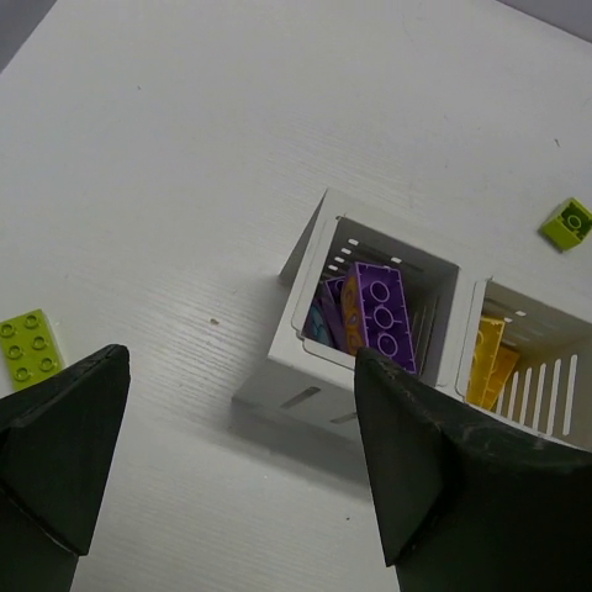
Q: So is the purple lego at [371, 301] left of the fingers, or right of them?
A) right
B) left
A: A)
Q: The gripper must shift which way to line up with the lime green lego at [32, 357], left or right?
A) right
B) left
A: B)
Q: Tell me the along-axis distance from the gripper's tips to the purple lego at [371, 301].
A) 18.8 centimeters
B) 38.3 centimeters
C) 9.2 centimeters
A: C)
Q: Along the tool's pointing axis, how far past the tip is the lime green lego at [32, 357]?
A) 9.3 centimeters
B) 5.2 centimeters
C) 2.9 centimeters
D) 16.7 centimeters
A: A)
